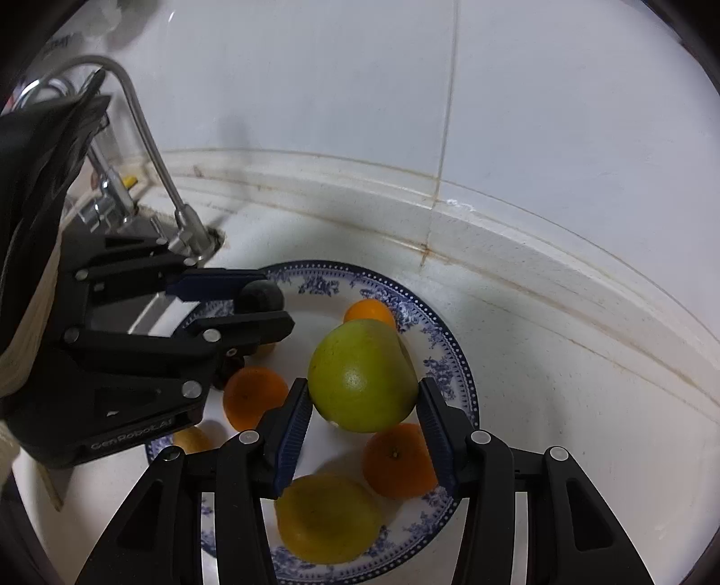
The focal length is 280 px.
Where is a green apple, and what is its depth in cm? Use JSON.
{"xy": [361, 374], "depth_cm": 9.9}
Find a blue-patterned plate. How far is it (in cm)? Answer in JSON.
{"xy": [321, 289], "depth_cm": 20.1}
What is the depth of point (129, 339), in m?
0.074
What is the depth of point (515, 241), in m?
0.182
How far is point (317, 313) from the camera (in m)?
0.195
